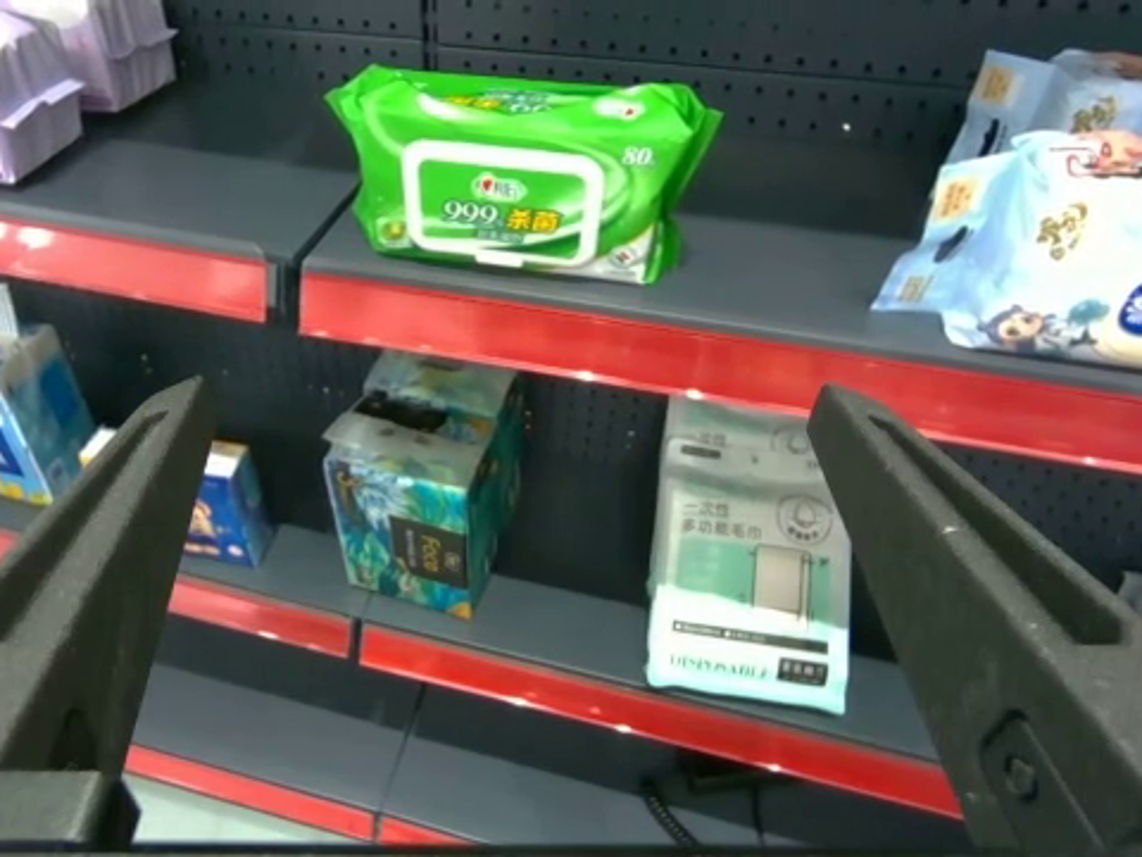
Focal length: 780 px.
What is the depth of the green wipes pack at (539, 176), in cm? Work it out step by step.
Real size ≈ 18.9 cm
Edge pixels: (358, 166), (686, 185)
Apparent size = sqrt((686 - 358)^2 + (185 - 166)^2) = 329 px
Distance = focal length * real size / apparent size = 780 * 18.9 / 329 = 44.8 cm
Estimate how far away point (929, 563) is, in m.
0.096
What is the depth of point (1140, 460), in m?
0.416
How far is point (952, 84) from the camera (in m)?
0.583
